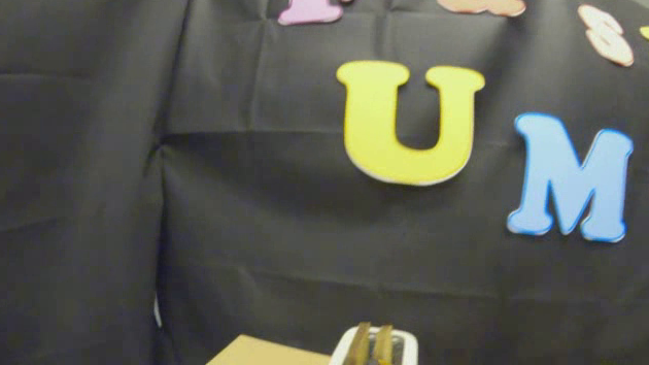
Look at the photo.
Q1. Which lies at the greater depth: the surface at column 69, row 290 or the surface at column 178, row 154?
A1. the surface at column 178, row 154

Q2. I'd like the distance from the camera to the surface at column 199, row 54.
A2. 832 mm

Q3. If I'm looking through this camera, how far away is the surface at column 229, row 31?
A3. 822 mm

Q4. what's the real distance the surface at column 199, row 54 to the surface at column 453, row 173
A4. 757 mm

